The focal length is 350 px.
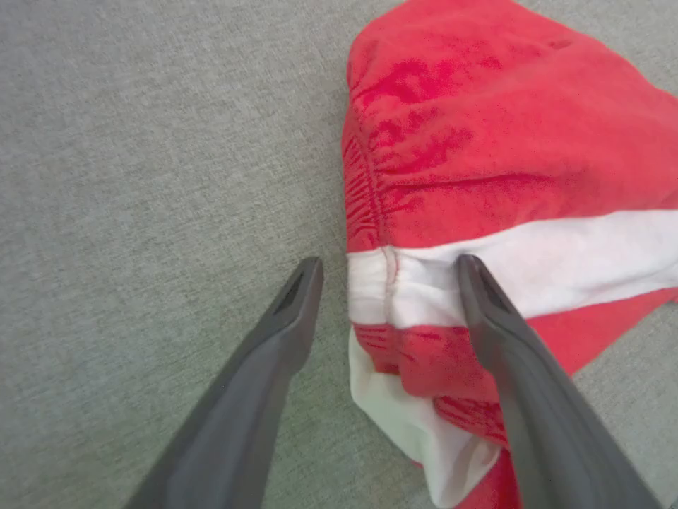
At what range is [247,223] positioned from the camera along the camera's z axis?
12.6 centimetres

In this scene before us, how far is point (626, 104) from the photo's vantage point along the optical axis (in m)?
0.12

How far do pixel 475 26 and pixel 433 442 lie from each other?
0.476 feet

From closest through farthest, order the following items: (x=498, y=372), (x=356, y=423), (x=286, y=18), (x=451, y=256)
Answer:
(x=498, y=372) → (x=451, y=256) → (x=356, y=423) → (x=286, y=18)

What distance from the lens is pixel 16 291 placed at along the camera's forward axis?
0.11m

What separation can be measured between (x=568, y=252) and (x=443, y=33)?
0.09m

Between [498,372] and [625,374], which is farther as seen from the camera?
[625,374]

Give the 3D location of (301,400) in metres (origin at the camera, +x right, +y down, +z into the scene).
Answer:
(-0.013, 0.049, 0.120)

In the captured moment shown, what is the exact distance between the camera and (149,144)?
12.7 cm

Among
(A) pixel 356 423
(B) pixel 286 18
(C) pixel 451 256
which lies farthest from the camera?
(B) pixel 286 18

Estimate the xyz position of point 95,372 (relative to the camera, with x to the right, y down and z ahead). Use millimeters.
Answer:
(-74, 36, 112)

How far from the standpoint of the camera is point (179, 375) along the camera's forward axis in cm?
11.5

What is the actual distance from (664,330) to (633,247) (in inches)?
3.30

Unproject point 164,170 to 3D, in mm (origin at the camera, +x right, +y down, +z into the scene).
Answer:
(-61, -30, 126)

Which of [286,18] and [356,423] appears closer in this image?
[356,423]

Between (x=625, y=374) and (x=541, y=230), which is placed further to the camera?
(x=625, y=374)

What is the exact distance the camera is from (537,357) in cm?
6.5

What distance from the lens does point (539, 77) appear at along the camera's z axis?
11.2 cm

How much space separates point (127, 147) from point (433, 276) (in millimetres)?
114

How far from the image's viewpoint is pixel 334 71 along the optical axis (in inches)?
5.64

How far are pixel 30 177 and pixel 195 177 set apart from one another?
0.169 feet

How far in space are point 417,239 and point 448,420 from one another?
5.9 cm

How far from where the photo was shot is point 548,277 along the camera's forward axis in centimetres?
10.7
